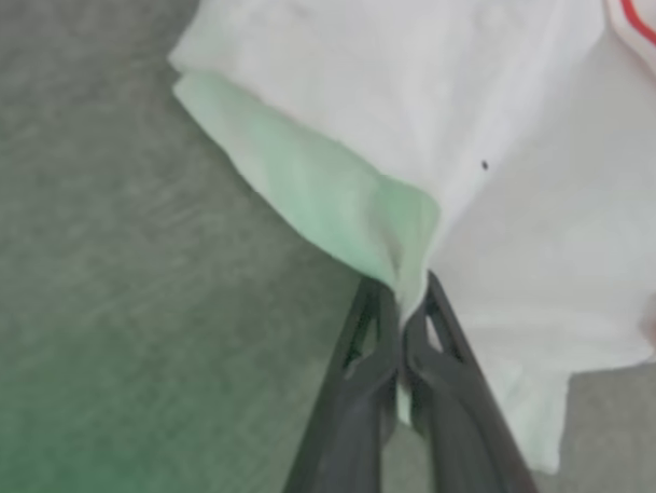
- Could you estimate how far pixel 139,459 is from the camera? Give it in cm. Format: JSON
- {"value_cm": 10.5}
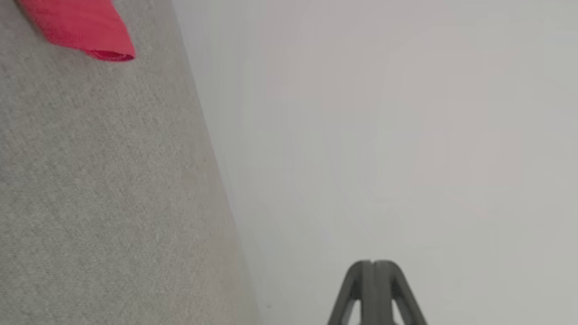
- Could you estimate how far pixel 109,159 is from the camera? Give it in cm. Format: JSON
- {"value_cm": 25.5}
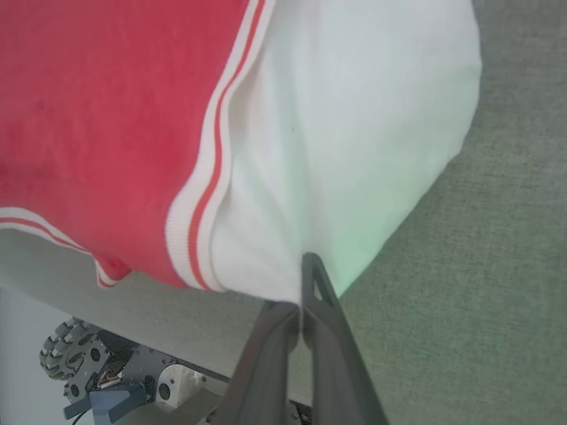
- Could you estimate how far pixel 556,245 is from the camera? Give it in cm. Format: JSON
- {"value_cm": 10.2}
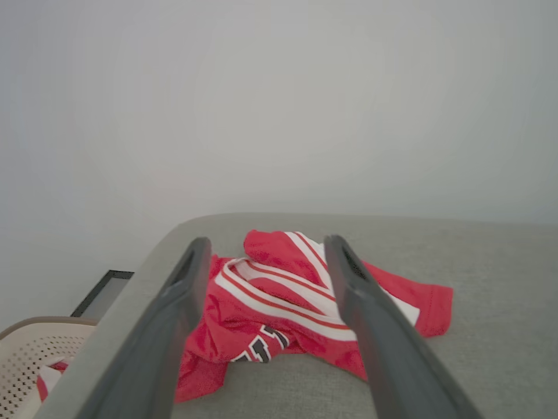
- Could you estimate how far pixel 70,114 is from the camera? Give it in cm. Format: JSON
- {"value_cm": 55.9}
